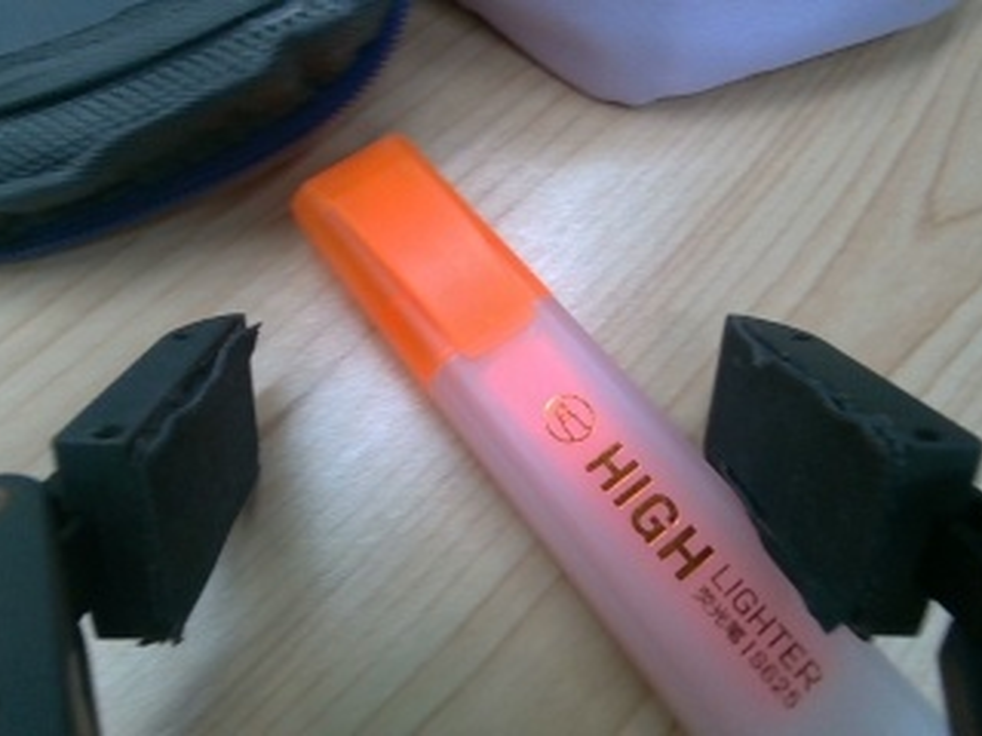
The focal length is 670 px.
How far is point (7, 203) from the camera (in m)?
0.101
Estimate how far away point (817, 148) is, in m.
0.127
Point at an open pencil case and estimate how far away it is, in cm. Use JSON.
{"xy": [99, 105], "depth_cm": 10.4}
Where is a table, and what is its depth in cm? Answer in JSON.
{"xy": [299, 584], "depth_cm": 9.6}
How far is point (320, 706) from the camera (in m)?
0.090
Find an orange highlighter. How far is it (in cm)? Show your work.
Position in the image: (560, 446)
Edge pixels: (541, 535), (663, 423)
Span in the image = sqrt((663 - 541)^2 + (535 - 423)^2) = 166 px
Real span: about 2.3 cm
Distance from the camera = focal length * real span / span in the image = 670 * 2.3 / 166 = 9.3 cm
